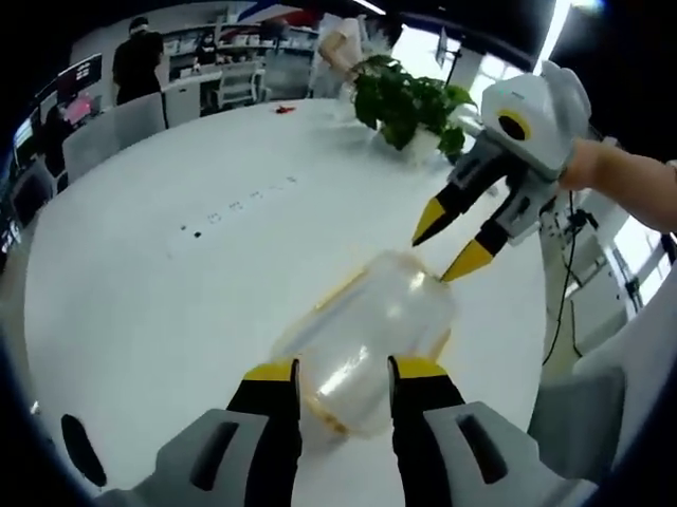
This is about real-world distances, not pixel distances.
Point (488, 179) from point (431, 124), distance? 0.440 m.
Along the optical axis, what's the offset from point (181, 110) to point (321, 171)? -0.997 m.
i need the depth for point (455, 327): 0.276 m.
